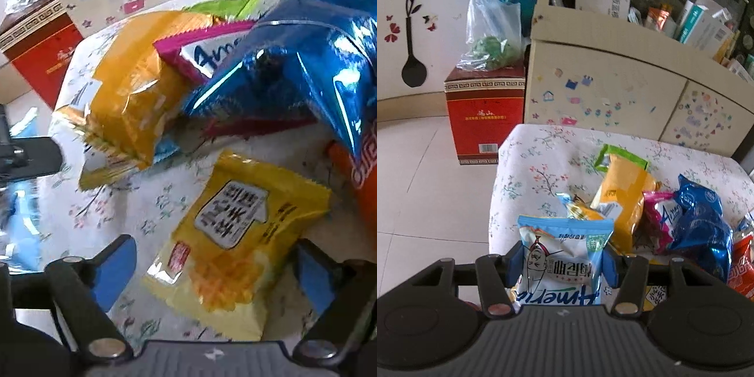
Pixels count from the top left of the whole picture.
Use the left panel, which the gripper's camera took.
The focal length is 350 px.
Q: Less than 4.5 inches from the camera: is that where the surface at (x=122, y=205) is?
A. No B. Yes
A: A
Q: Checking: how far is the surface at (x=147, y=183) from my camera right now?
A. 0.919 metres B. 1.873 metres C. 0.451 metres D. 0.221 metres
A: D
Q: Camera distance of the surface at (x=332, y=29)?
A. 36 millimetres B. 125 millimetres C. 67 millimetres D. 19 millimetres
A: B
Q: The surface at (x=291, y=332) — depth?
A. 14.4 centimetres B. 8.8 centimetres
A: A
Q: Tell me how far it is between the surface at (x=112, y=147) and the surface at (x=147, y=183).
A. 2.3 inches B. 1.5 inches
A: B
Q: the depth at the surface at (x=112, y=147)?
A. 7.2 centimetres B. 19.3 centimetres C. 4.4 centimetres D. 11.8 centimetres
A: B
